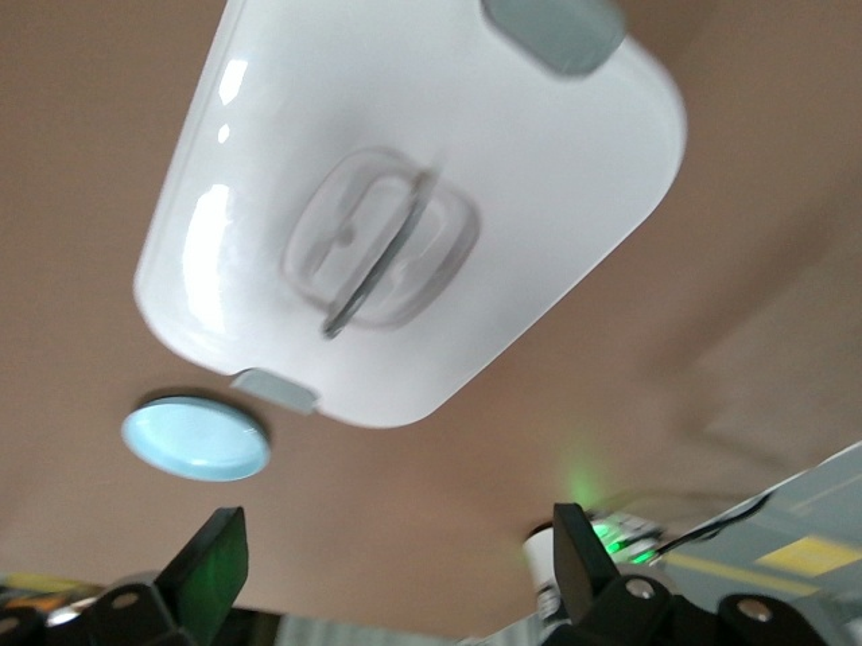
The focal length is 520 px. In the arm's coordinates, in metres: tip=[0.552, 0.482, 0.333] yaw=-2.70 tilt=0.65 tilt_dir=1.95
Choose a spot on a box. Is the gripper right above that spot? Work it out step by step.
Box: pixel (404, 203)
Where the gripper would land: (427, 205)
Offset right in the image ≈ -0.013 m
Offset up in the image ≈ 0.001 m
Image right, in the arm's axes = (cos(yaw), sin(yaw)) = (cos(-2.70), sin(-2.70)) = (-0.904, -0.427)
Image up, in the arm's axes = (-sin(yaw), cos(yaw)) = (0.427, -0.904)
Move = offset right · image right + offset up · image up = -0.013 · (-0.904, -0.427) + 0.001 · (0.427, -0.904) = (0.012, 0.005) m
Goal = tip + move = (0.552, 0.482) + (0.012, 0.005) = (0.564, 0.487) m
Distance to move = √(0.012² + 0.005²) = 0.013 m
Lined up (within 0.02 m)? 0.013 < 0.02, so yes
